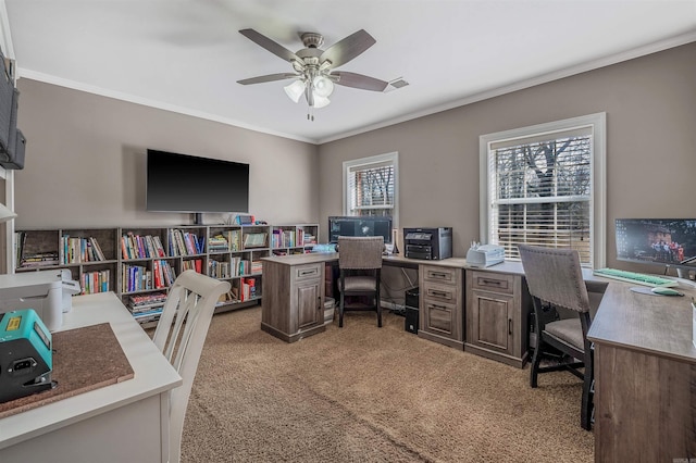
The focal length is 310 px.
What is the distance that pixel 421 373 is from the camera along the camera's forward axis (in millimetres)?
2428

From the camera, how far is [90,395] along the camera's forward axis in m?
0.80

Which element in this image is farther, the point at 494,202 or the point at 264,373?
the point at 494,202

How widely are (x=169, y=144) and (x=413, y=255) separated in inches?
123

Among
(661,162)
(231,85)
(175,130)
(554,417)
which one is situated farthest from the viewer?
(175,130)

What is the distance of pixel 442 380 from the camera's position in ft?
7.59

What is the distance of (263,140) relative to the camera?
4.55 m

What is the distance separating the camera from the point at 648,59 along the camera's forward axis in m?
2.43

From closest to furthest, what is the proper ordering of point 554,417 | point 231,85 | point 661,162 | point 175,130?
point 554,417
point 661,162
point 231,85
point 175,130

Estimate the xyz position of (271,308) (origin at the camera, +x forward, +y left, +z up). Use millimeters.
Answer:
(3234, 793, -793)

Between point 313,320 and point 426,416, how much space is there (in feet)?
5.18

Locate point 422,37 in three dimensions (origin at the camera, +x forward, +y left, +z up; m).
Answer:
(2.30, -0.55, 1.43)

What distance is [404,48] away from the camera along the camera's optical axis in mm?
2445

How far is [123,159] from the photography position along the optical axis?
11.1 feet

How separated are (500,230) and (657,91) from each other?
1.60 m

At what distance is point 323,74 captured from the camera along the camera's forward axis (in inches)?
90.8

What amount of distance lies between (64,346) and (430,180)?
3.53m

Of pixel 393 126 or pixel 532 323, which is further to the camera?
pixel 393 126

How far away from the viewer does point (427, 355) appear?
2.73 m

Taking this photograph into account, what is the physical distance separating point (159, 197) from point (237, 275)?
4.27 feet

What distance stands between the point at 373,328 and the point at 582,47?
3082 mm

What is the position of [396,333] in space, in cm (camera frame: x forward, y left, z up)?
(327, -51, -106)
